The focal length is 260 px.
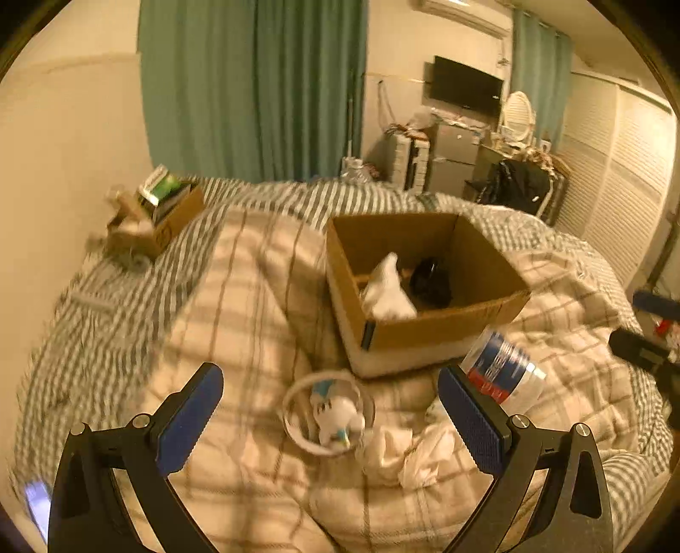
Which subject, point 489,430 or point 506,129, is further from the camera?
point 506,129

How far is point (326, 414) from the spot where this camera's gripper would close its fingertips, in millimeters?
122

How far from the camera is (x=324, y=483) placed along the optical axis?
0.605 ft

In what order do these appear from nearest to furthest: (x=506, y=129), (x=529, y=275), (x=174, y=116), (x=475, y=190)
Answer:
(x=529, y=275)
(x=174, y=116)
(x=475, y=190)
(x=506, y=129)

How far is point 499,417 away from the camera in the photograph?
2.50 inches

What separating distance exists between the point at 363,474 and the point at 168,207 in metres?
0.553

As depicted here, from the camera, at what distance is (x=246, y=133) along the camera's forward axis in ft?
5.602

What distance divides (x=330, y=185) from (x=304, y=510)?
56.8cm

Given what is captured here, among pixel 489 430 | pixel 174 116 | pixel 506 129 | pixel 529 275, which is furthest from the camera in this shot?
pixel 506 129

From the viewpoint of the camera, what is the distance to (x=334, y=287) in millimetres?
311

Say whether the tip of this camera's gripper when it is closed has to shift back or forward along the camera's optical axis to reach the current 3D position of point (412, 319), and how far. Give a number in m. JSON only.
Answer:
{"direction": "forward", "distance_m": 0.079}

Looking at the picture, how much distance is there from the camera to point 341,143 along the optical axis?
2126 millimetres

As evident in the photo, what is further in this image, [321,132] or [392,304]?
[321,132]

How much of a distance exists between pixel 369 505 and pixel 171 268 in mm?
441

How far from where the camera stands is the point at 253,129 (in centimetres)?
189.8

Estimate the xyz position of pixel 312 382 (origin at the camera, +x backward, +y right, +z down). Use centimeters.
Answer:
(-22.2, -1.6, 8.1)

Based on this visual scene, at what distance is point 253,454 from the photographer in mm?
201

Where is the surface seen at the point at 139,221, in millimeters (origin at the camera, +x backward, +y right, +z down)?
(-420, -393, -142)

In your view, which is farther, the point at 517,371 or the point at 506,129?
the point at 506,129

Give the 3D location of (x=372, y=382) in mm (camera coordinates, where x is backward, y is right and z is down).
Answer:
(-278, 47, 102)

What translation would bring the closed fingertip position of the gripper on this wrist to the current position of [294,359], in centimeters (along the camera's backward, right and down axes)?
(-14.7, -3.9, 4.0)

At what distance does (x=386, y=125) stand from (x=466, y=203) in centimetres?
187.8

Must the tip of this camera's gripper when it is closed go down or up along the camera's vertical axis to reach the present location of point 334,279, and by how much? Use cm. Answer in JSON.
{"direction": "up", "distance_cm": 4.8}

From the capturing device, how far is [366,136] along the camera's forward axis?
205.2 cm

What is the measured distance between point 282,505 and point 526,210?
171.3cm

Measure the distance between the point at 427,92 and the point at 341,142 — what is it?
0.947m

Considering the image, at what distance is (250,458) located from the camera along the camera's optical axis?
0.197 m
